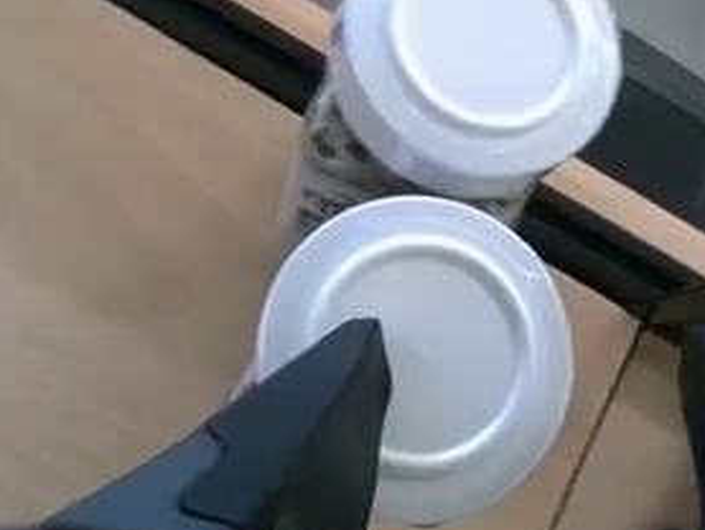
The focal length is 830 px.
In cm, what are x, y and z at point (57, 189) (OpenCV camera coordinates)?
(-7.2, -1.9, 21.5)

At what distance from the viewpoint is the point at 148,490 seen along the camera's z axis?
0.07 m

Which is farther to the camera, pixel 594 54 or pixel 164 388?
pixel 164 388

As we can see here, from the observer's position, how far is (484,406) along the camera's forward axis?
0.11 meters

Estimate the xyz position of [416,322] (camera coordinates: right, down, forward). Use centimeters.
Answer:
(0.9, 0.8, 11.3)

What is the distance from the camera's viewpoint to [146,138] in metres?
0.22

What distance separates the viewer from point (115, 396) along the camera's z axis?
8.21 inches

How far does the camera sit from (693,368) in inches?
3.86

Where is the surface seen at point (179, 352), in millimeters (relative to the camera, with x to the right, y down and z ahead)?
(-42, 21, 212)

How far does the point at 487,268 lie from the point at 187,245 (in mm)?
118

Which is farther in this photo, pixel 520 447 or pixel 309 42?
pixel 309 42

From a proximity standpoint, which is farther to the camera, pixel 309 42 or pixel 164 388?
pixel 309 42

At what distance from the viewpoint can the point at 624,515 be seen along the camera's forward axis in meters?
0.27

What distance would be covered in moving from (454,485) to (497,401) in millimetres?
13

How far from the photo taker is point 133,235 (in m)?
0.21

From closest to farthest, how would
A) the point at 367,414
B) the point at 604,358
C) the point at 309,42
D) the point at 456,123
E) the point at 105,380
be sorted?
the point at 367,414 → the point at 456,123 → the point at 105,380 → the point at 604,358 → the point at 309,42

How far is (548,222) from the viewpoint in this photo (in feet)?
0.85

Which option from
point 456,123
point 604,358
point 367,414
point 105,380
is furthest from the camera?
point 604,358

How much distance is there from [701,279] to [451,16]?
18.0cm

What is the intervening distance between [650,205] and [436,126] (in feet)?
0.63

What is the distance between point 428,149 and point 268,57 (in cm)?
13.8

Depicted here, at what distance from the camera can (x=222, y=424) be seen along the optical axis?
0.256ft

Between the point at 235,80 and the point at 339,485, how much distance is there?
0.525 feet
